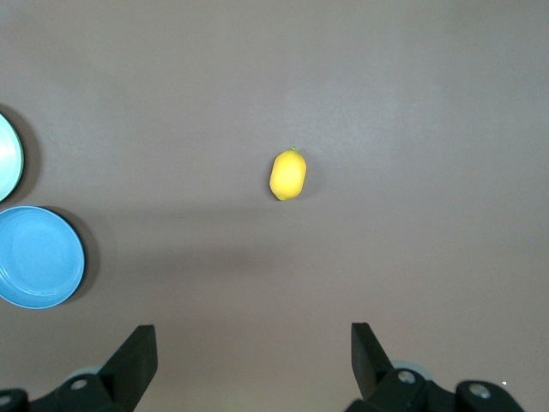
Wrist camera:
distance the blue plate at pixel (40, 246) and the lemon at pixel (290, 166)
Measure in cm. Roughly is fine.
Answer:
50
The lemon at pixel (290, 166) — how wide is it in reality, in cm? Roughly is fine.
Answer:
6
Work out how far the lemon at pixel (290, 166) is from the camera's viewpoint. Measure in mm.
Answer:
551
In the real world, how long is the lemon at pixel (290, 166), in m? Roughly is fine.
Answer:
0.09
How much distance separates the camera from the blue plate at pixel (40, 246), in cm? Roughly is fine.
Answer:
63
